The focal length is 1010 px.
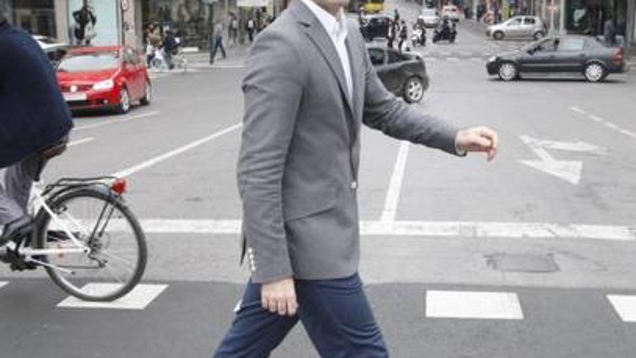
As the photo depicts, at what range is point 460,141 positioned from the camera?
355 cm

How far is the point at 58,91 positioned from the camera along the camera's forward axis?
6.20 meters

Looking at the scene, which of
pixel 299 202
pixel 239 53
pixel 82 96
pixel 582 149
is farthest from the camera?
pixel 239 53

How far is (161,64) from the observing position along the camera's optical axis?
38780 millimetres

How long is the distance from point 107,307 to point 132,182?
5046mm

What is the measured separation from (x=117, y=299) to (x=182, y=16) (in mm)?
43453

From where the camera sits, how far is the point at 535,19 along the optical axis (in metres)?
59.9

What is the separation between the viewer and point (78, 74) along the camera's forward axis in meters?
20.5

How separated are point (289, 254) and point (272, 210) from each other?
7.5 inches

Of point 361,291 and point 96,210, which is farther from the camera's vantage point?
point 96,210

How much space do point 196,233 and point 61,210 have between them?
2.06 meters

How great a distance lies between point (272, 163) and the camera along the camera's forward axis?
3.07 m

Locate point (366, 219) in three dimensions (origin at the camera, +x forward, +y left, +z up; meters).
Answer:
(8.75, -0.42, -0.36)

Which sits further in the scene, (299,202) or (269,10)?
(269,10)

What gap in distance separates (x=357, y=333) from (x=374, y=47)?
1952 centimetres

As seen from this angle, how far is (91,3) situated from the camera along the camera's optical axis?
47.7 meters

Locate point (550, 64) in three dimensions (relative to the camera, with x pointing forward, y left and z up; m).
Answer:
(28.58, -6.60, 3.23)

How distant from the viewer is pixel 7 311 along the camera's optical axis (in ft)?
19.6

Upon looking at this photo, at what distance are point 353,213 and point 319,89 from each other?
0.44 m

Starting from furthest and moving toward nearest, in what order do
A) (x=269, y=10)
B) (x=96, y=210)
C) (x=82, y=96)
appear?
(x=269, y=10) → (x=82, y=96) → (x=96, y=210)

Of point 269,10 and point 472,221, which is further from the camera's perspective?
point 269,10

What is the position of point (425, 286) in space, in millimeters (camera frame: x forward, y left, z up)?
(6468, -695, -696)

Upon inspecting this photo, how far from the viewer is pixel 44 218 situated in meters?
6.20
